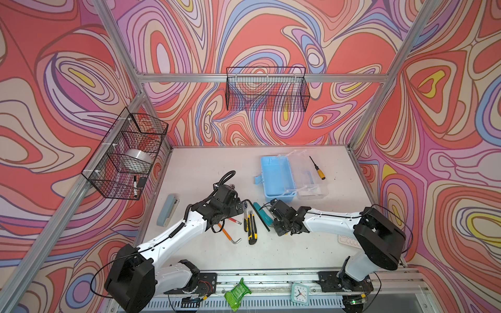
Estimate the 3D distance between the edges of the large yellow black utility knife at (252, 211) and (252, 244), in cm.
15.2
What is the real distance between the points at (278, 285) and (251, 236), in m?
0.216
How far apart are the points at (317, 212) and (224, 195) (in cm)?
30.6
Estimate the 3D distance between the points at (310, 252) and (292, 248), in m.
0.079
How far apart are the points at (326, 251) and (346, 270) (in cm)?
19.5
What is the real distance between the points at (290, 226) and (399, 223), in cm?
59.1
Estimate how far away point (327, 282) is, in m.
0.747
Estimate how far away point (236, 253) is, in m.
0.832
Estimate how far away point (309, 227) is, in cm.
61.3
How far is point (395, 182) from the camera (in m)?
0.908
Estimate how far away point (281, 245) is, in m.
0.847
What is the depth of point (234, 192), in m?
0.672
